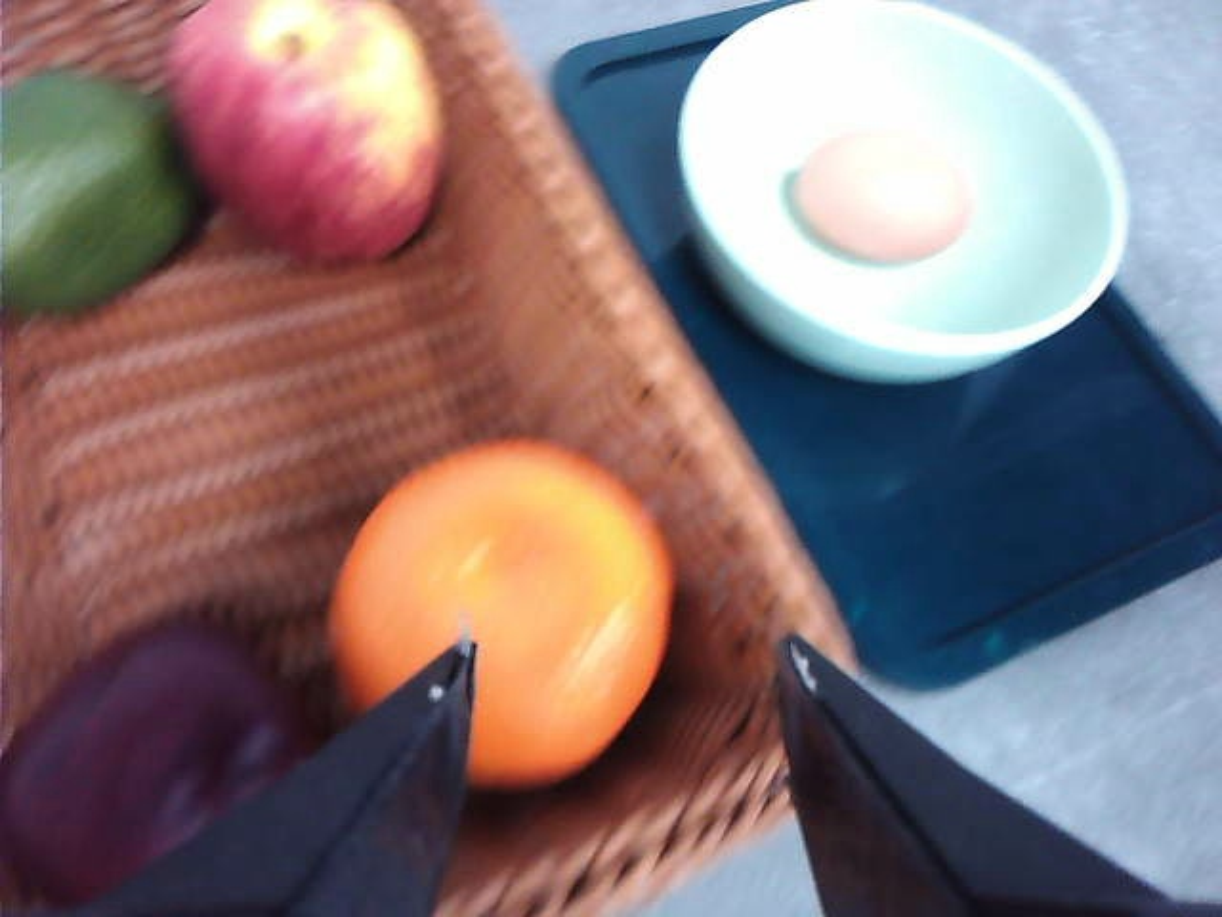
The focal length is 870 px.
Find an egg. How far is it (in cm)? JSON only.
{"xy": [881, 195], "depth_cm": 32.3}
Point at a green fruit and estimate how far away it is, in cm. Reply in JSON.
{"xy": [77, 184], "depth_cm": 22.8}
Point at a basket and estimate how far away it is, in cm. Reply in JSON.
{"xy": [573, 342], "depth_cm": 24.1}
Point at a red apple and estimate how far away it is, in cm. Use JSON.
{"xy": [316, 119], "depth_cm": 22.5}
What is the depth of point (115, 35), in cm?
26.8
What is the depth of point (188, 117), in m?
0.230
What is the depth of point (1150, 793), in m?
0.254
